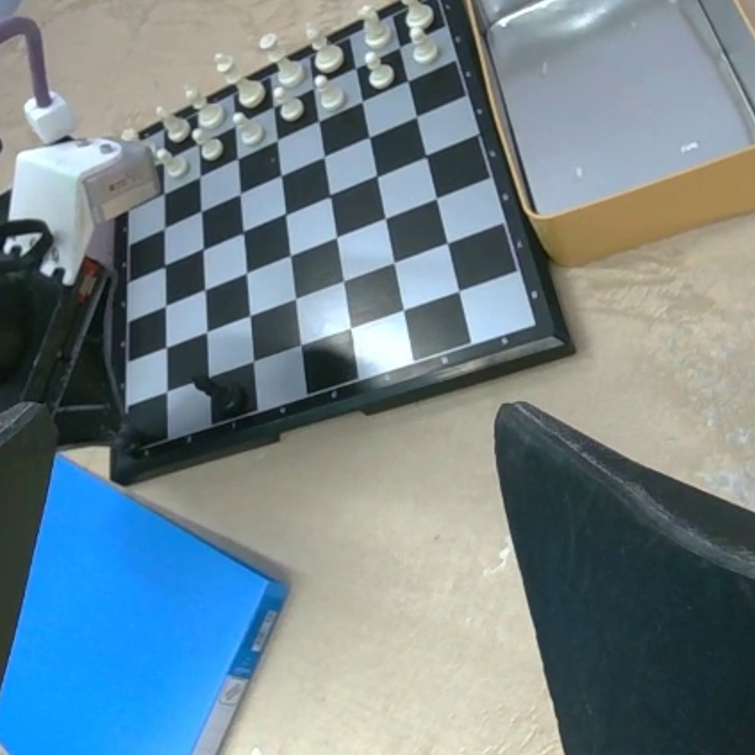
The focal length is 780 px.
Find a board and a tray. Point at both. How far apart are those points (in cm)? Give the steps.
Board: pixel (331, 263), depth ≈ 45.9 cm
Tray: pixel (630, 75), depth ≈ 42.6 cm
Difference in the image plane ≈ 19.3 cm
Depth difference = 45.9 - 42.6 = 3.3 cm
Distance = sqrt(difference in the image plane^2 + depth difference^2) = sqrt(19.3^2 + 3.3^2) = 19.6 cm
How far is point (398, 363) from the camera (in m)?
0.410
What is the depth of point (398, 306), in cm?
42.4
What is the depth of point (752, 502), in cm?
32.0
